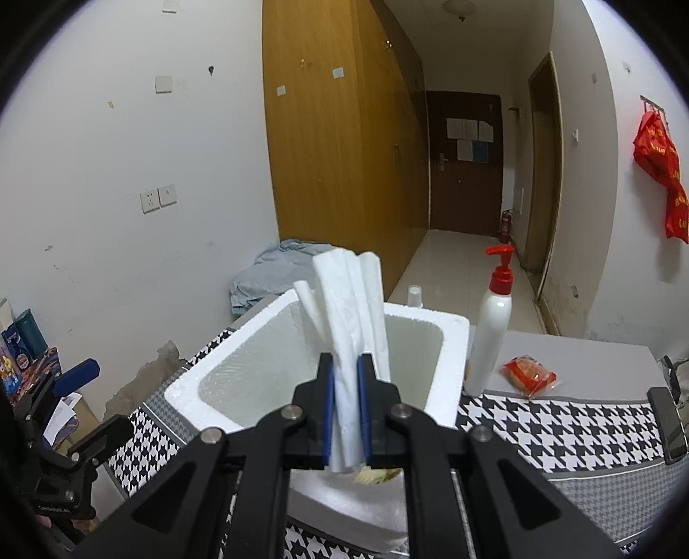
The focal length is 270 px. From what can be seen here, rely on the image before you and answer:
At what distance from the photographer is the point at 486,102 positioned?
242.6 centimetres

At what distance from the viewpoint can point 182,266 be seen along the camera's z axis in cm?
102.7

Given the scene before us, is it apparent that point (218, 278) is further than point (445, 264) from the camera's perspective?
No

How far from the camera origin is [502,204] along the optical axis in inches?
118.69

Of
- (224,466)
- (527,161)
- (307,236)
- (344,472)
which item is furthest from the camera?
(527,161)

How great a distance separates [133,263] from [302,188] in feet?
3.217

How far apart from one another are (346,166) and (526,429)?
1.318 meters

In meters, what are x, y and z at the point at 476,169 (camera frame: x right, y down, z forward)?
(1.776, -1.665, 2.969)

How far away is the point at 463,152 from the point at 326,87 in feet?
8.721

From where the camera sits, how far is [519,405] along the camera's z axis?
278 millimetres

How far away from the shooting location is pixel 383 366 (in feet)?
0.450

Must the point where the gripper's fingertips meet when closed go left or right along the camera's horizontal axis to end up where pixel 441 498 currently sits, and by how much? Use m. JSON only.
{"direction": "right", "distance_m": 0.020}

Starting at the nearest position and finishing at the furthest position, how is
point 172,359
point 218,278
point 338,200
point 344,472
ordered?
point 344,472 < point 172,359 < point 218,278 < point 338,200

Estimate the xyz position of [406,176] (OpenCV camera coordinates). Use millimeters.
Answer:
(528, -999, 2080)

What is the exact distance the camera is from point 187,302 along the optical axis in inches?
42.45

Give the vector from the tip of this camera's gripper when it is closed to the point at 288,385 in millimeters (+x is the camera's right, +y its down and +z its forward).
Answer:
(-60, 59, 128)

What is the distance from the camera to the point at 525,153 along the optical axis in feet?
6.863

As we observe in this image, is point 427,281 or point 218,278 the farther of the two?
point 427,281

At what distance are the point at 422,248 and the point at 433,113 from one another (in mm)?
1947

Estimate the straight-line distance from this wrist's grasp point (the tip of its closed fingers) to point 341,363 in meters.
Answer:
0.021

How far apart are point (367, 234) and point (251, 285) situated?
2.189ft

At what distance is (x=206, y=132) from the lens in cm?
95.6

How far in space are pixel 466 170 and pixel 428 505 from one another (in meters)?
3.814

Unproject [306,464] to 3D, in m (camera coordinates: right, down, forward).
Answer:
(-0.011, 0.049, 0.064)

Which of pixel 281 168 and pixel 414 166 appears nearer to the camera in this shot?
pixel 281 168

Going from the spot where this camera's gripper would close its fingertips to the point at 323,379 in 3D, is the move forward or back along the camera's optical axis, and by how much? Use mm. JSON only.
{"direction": "back", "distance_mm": 33}

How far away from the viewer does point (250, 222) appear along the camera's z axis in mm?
1382
